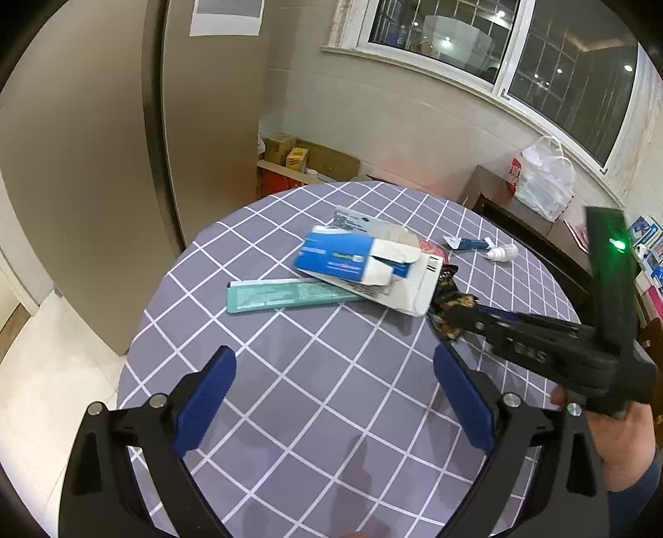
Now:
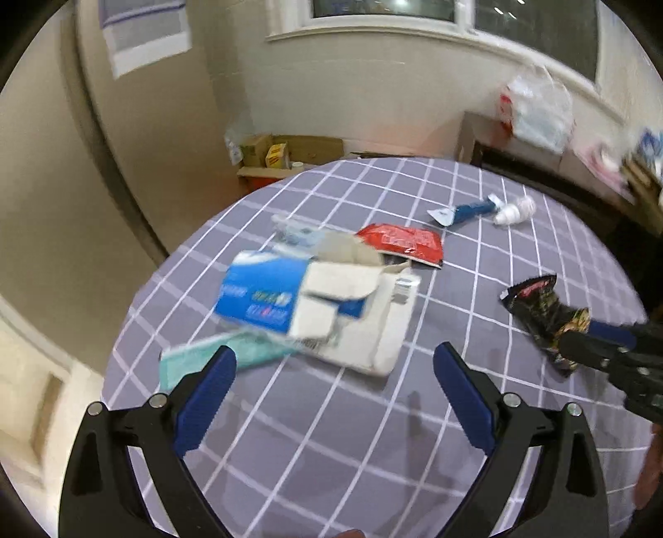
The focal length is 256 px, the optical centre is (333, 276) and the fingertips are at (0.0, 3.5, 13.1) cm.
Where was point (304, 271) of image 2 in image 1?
[371, 243]
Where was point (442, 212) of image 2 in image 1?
[452, 240]
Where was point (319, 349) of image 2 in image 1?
[377, 295]
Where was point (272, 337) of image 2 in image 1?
[342, 284]
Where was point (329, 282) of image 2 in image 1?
[389, 252]
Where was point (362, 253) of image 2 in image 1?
[408, 238]
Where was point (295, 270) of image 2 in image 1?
[365, 242]
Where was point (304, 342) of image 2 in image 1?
[367, 289]
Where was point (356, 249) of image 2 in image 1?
[403, 235]
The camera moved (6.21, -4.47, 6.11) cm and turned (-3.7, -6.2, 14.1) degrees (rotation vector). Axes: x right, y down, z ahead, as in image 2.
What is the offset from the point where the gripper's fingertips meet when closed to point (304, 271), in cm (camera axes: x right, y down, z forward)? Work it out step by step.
Same point in image 1: (371, 243)
Lens distortion: small
Corrected for the turn = (371, 243) rotated by (3.7, 6.2, -14.1) degrees = (389, 213)
Shift in x = 389 − 304 = 85 px
Pixels from centre = 389 − 333 = 56 px
Depth = (focal length × move right − pixels from centre × move ahead) / shift = (256 × 6.21 − 56 × 6.11) / 85 = (1589.76 − 342.16) / 85 = 1247.6 / 85 = 14.7 cm
Right of the camera = (x − centre x) × depth / focal length = (304 − 333) × 14.7 / 256 = -1.7 cm
Down from the camera = (y − centre y) × depth / focal length = (271 − 276) × 14.7 / 256 = -0.3 cm
Offset = (right, down, depth) − fingertips = (-1.7, -0.3, 14.7) − (0.0, 3.5, 13.1) = (-1.7, -3.8, 1.6) cm
Is that point where the fingertips would close? no
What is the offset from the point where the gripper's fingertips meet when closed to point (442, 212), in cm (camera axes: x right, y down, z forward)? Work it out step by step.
Same point in image 1: (452, 240)
Lens distortion: too large to triangulate
Estimated depth ≈ 20.4 cm
Right of the camera ≈ 9.5 cm
Down from the camera ≈ -5.5 cm
Offset = (right, down, depth) − fingertips = (9.5, -5.5, 20.4) − (0.0, 3.5, 13.1) = (9.5, -9.0, 7.3) cm
Is that point where the fingertips would close? no
